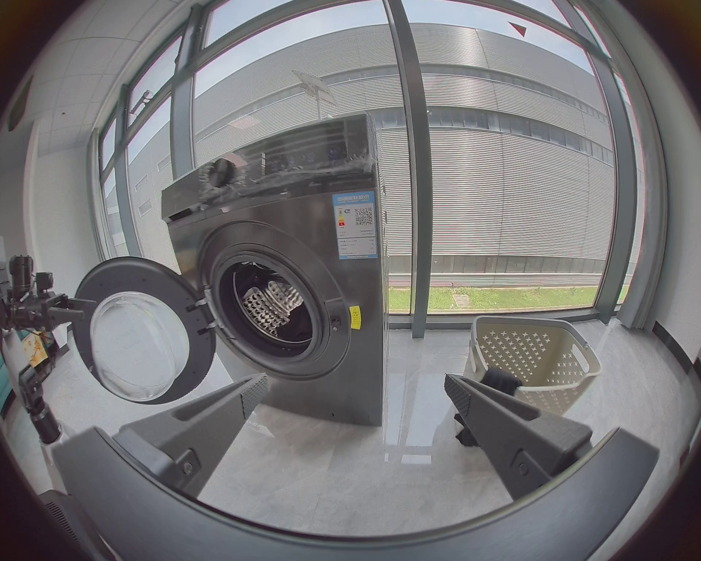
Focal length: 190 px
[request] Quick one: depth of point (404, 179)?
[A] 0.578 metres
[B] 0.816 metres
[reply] B
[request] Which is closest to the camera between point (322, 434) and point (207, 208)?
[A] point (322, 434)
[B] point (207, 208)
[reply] B
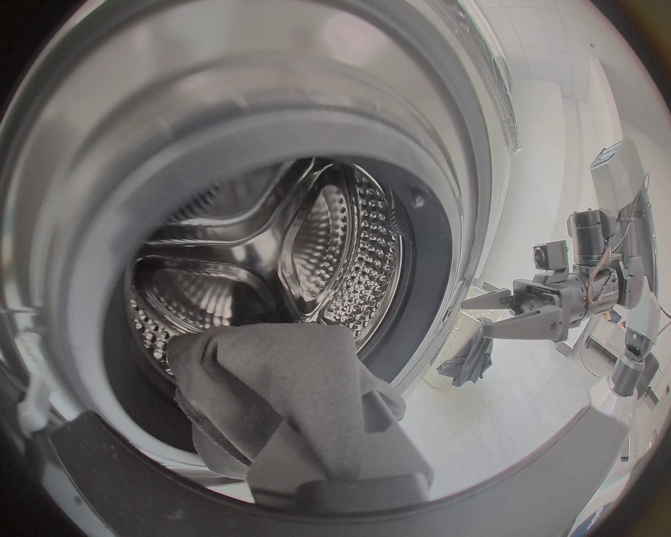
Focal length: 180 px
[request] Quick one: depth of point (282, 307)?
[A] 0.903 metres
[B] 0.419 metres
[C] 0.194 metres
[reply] B
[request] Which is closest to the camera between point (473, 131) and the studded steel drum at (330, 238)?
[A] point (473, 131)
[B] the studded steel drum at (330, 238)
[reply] A
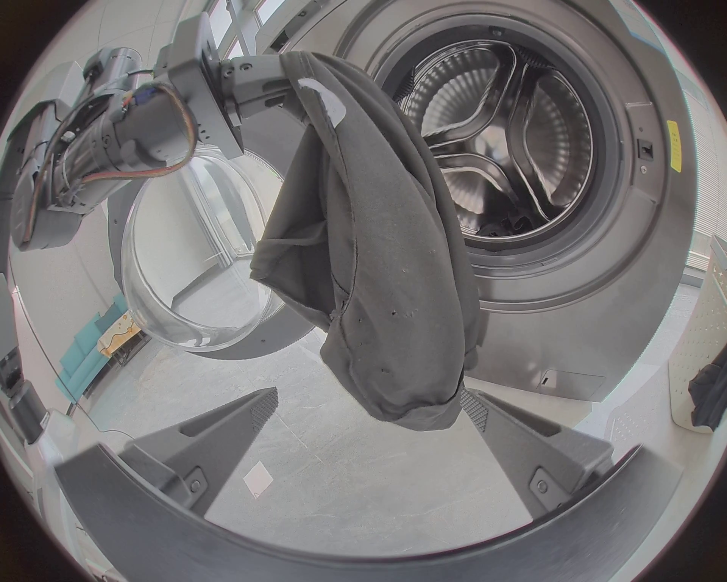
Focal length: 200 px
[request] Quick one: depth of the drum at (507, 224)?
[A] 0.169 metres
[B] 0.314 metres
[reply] B
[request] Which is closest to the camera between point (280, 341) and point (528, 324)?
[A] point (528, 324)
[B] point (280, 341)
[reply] A
